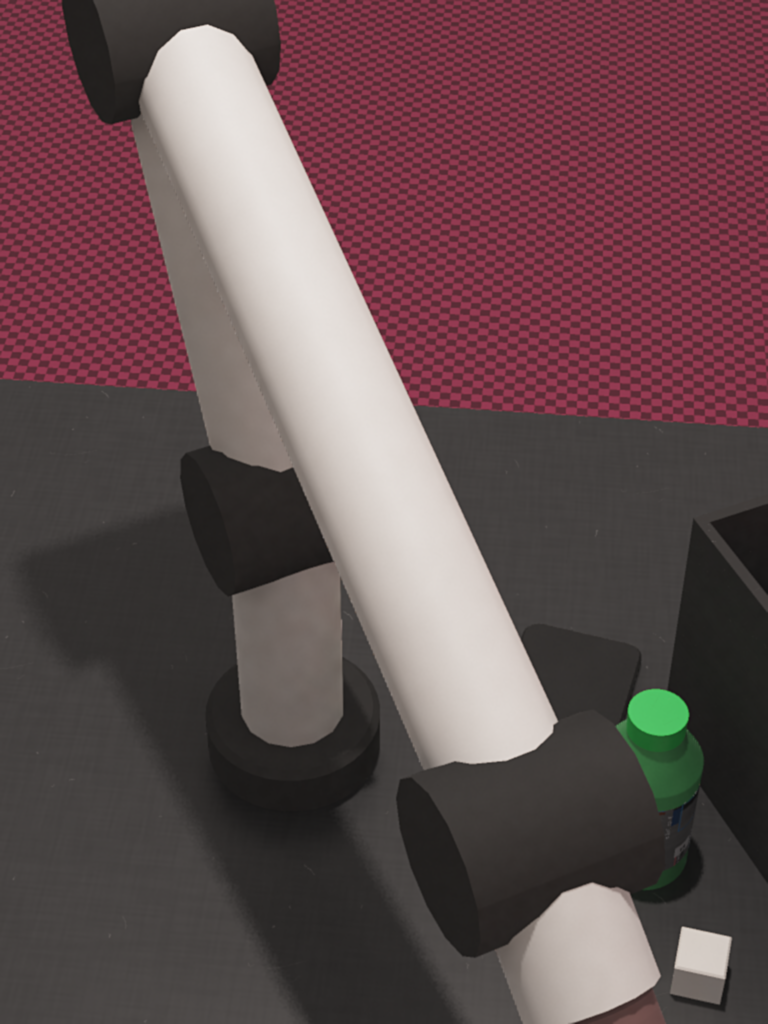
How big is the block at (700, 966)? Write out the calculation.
Real size ≈ 3.4 cm
Opposite edges: (694, 998), (707, 932)
Size in the image = √((707 − 694)² + (998 − 932)²) = 67 px
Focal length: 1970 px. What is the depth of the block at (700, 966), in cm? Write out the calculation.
Depth = focal length × real size / size in the image = 1970 × 3.4 / 67 = 100.0 cm
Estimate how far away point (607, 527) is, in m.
1.25
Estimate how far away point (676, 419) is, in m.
2.59
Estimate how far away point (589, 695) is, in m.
1.14
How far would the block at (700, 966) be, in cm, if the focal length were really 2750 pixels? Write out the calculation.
Depth = focal length × real size / size in the image = 2750 × 3.4 / 67 = 139.6 cm
